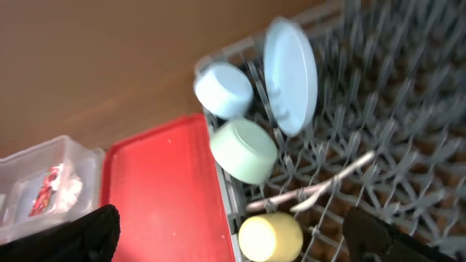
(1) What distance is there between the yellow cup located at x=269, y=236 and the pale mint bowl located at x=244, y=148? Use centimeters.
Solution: My estimate is 12.6 cm.
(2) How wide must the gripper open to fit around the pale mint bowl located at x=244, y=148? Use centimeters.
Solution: Maybe 11.4 cm.
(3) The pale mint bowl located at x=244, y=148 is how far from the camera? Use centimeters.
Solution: Somewhere near 35.6 cm.
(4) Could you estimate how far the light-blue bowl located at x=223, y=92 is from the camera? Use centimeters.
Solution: About 43.2 cm from the camera.
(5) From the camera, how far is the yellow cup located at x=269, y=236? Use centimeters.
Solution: Looks like 30.8 cm.
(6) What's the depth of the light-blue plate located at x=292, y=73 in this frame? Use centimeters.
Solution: About 42.3 cm from the camera.
